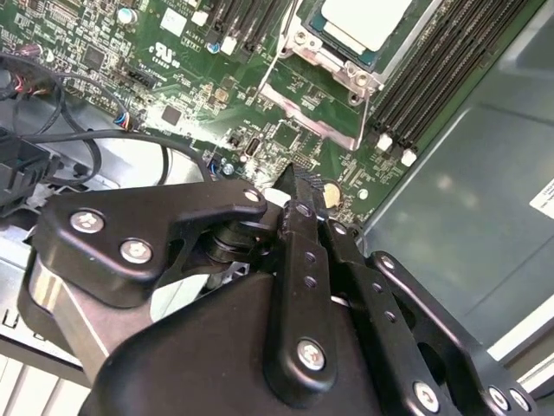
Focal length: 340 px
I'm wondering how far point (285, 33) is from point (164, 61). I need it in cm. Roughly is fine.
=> 8
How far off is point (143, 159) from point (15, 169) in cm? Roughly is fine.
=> 10
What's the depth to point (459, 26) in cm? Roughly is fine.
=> 21
